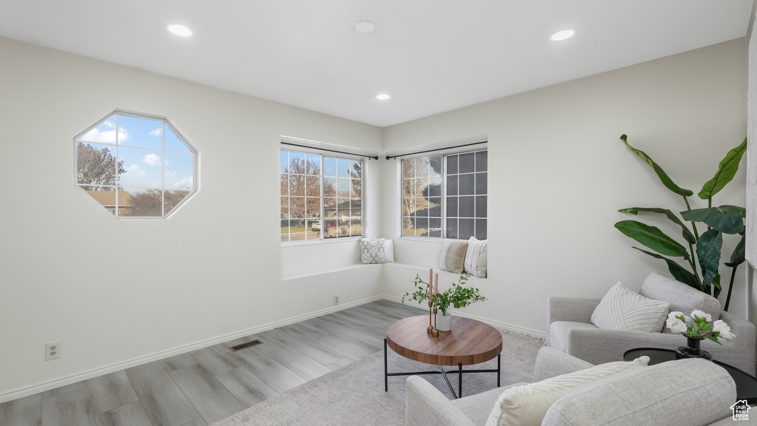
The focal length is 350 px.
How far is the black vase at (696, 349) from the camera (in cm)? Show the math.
Edge pixels: (675, 352), (711, 355)
True size ≈ 16.9 cm
Size in pixels = √((711 − 675)² + (355 − 352)²) = 36 px
Depth = focal length × true size / size in pixels = 350 × 16.9 / 36 = 164.3 cm
